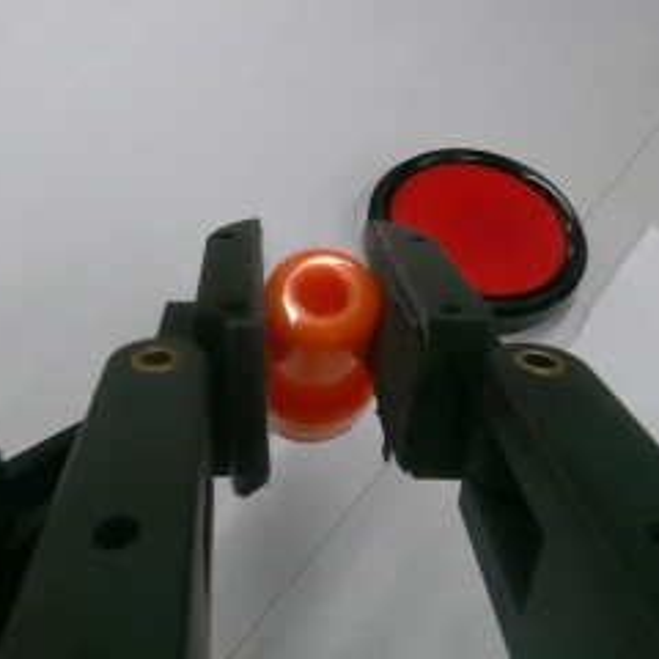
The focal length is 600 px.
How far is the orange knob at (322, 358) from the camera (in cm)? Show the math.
Physical span ~ 3.5 cm
Edge pixels: (322, 251), (322, 440)
Apparent span = 440 - 251 = 189 px
Depth = focal length * physical span / apparent span = 600 * 3.5 / 189 = 11.1 cm
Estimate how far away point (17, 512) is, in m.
0.069
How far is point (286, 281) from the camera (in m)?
0.104
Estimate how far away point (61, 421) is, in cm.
15.8
